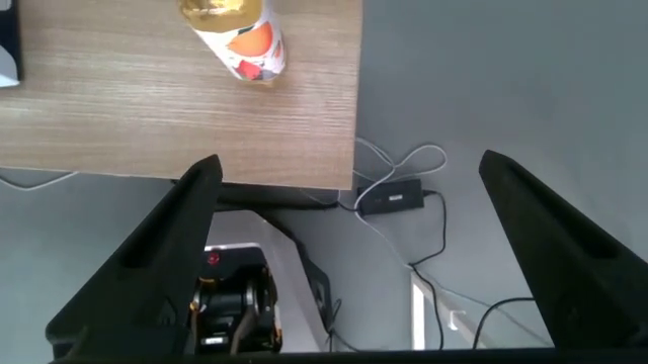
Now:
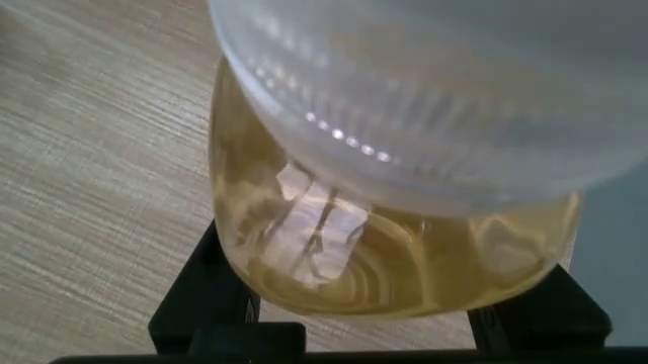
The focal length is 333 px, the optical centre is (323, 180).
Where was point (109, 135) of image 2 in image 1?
[115, 44]
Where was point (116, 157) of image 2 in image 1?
[123, 53]
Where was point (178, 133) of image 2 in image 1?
[148, 31]
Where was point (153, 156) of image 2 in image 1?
[140, 46]
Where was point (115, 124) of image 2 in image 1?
[115, 38]
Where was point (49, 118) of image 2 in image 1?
[81, 46]
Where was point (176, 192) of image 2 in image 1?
[159, 60]
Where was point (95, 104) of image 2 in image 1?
[100, 31]
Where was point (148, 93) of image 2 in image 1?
[123, 16]
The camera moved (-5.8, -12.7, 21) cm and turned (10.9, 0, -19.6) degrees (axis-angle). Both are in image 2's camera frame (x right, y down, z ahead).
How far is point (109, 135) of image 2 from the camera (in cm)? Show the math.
Match in image 1: (115, 44)
Lens distortion: small
With the camera's turn undone = (115, 44) rotated by (-10.9, 0, 19.6) degrees = (173, 56)
Disparity in y = 56 - 135 = -79 px
Pixels from centre = 56 - 180 = -124 px
Depth = (focal length × move down - pixels from centre × move ahead) / disparity = (333 × (-12.7) - (-124) × 21) / (-79) = (-4229.1 - (-2604)) / (-79) = -1625.1 / (-79) = 20.6 cm
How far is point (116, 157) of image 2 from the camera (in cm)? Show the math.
Match in image 1: (123, 53)
Lens distortion: small
With the camera's turn undone = (123, 53) rotated by (-10.9, 0, 19.6) degrees = (177, 66)
Disparity in y = 66 - 157 = -91 px
Pixels from centre = 66 - 180 = -114 px
Depth = (focal length × move down - pixels from centre × move ahead) / disparity = (333 × (-12.7) - (-114) × 21) / (-91) = (-4229.1 - (-2394)) / (-91) = -1835.1 / (-91) = 20.2 cm
